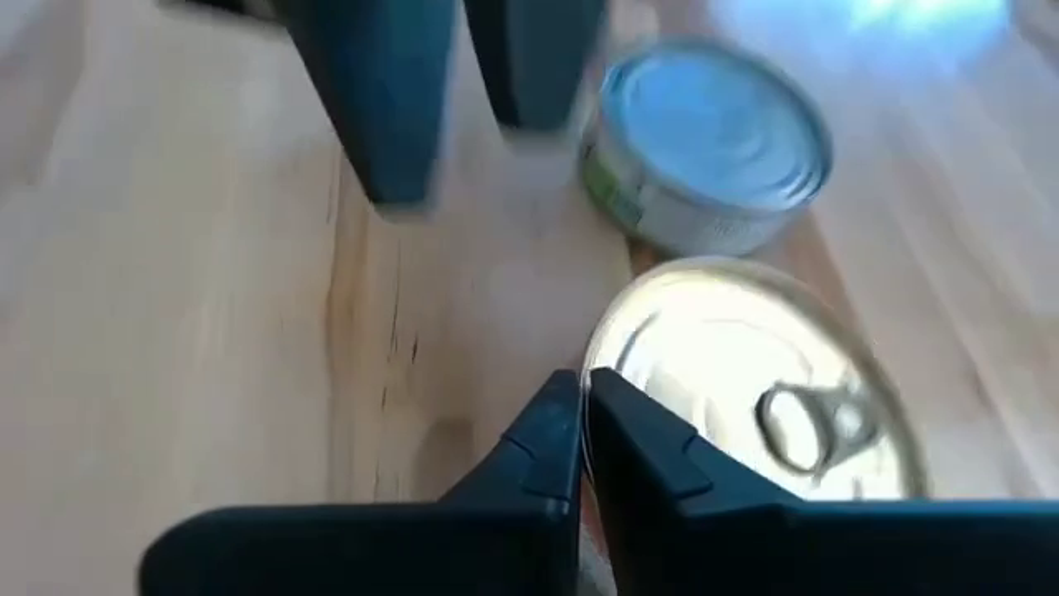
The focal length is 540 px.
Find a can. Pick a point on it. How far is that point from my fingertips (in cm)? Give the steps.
Where the fingertips would meet: pixel (593, 389), depth ≈ 10.9 cm
Can: pixel (707, 139), depth ≈ 18.0 cm
Forward = object depth − fingertip depth = 18.0 − 10.9 = 7.1 cm
Right of the fingertips ≈ 4.5 cm
Down from the fingertips ≈ -7.2 cm
Total distance = √(forward² + right² + down²) = √(7.1² + 4.5² + (-7.2)²) = 11.1 cm
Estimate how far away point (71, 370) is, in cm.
13.5
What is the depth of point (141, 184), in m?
0.17
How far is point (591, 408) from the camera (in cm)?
9.0
